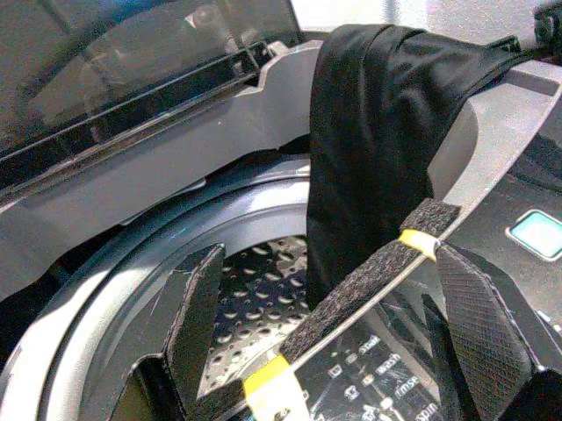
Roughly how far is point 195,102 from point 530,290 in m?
0.311

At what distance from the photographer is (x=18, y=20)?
0.278m

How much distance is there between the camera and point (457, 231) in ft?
0.451

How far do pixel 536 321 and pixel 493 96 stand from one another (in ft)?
0.565

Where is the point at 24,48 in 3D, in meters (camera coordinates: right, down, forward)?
(-0.214, -0.129, 0.287)

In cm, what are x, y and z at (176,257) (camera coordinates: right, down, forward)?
(-13.5, 5.8, 42.4)

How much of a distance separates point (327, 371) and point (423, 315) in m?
0.037

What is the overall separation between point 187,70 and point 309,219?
0.654ft

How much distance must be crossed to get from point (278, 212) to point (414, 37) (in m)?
0.249

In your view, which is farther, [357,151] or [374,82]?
[357,151]

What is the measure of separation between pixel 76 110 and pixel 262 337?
420mm

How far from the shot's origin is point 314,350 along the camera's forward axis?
0.390 feet

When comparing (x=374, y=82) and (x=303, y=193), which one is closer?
(x=374, y=82)

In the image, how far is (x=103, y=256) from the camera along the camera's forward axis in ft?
1.254

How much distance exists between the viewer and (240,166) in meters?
0.419

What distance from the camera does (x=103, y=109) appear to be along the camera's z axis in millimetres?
321

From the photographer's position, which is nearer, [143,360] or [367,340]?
[143,360]

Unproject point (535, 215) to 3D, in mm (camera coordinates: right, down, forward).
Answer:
(94, 2, 137)

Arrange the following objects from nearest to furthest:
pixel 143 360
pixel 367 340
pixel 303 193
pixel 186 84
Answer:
pixel 143 360
pixel 367 340
pixel 186 84
pixel 303 193

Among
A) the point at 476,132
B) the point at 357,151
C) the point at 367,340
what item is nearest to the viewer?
the point at 367,340

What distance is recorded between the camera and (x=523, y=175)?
152 millimetres

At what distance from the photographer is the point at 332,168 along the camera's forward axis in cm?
34.4

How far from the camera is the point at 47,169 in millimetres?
307
